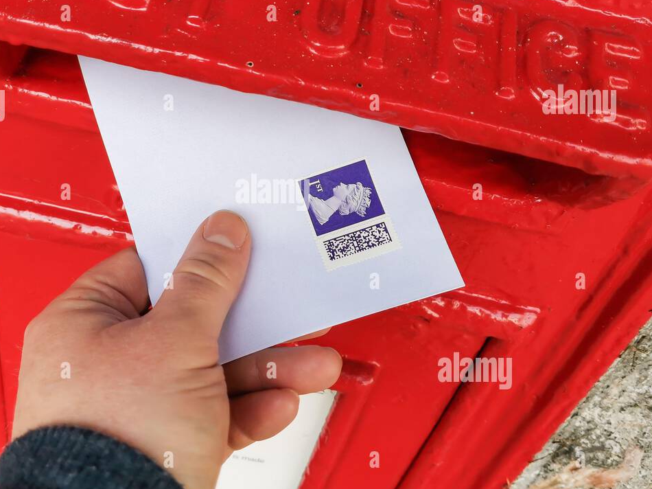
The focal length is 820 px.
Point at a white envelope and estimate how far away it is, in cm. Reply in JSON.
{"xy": [275, 200], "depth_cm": 32.2}
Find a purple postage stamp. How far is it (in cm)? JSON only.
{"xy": [347, 215], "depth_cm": 31.7}
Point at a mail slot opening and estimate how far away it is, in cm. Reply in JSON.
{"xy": [429, 155], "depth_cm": 32.1}
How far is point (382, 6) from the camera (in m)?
0.28
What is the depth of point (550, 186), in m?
0.31
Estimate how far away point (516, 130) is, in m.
0.27
